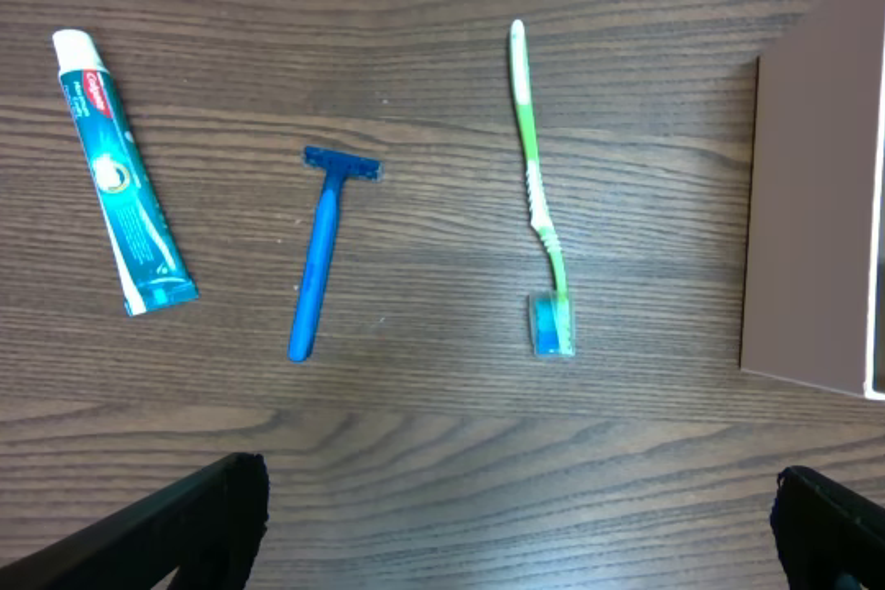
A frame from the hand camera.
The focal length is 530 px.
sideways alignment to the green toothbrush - Right: 16 millimeters.
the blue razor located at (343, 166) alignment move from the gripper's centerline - Left: 91 millimeters; up: 11 millimeters.
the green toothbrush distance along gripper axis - 185 millimeters.
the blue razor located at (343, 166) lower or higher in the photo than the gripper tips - Higher.
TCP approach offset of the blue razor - 210 millimeters.
